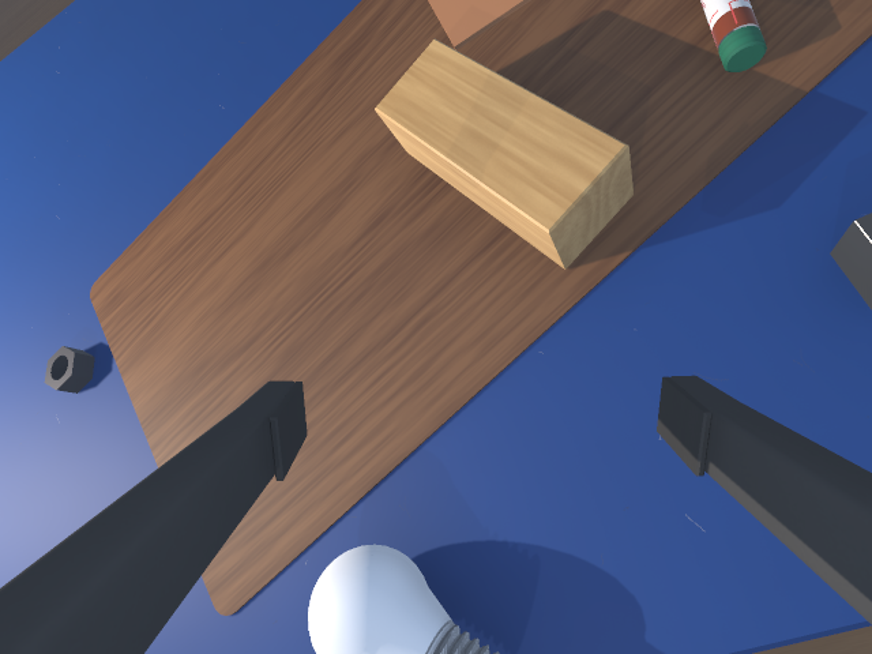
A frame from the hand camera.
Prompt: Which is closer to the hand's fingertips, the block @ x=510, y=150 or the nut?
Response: block

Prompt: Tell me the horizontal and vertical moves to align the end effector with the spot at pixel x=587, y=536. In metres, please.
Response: 0.047 right / 0.076 down

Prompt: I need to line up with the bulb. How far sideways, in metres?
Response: 0.031 left

